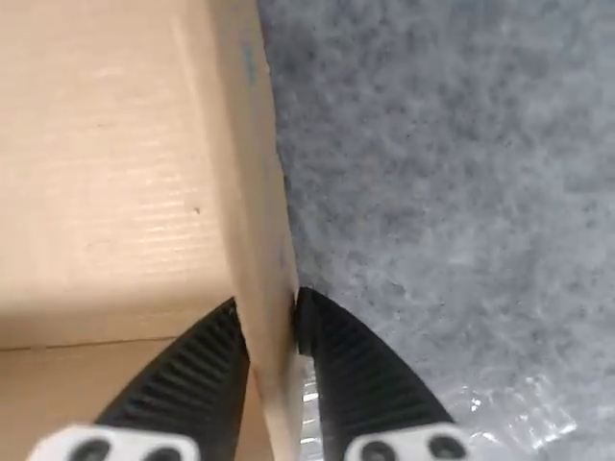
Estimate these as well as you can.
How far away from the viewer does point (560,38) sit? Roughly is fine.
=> 10 cm
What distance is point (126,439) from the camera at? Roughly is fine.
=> 7 cm
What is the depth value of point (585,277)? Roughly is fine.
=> 13 cm
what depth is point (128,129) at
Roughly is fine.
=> 12 cm
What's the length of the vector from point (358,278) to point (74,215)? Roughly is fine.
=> 9 cm
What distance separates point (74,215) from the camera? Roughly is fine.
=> 14 cm
